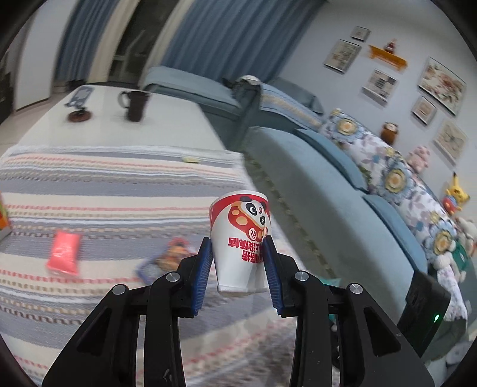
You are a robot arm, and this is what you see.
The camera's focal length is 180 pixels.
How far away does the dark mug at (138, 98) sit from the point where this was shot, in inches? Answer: 18.0 inches
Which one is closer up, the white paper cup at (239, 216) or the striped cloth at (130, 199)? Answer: the white paper cup
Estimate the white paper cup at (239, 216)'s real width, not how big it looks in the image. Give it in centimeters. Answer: 3.3 centimeters
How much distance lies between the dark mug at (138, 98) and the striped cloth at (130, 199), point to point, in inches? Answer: 15.0 inches
